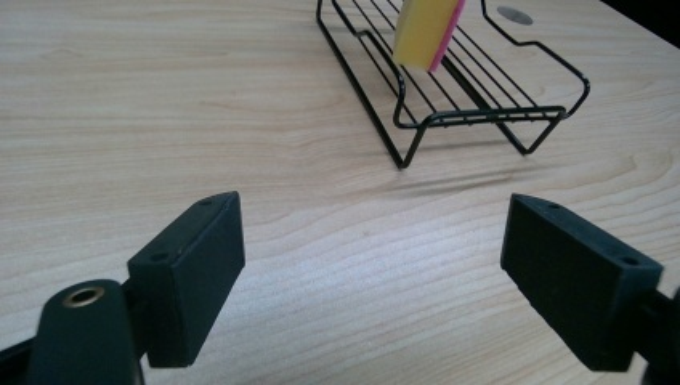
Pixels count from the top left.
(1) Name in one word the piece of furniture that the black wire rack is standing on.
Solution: Table
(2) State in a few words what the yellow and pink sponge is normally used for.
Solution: Scrubbing and washing dishes
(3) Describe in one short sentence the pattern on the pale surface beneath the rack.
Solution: It has a light wood-grain pattern with fine, wavy streaks.
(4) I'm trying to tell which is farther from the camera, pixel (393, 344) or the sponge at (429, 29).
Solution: The sponge at (429, 29).
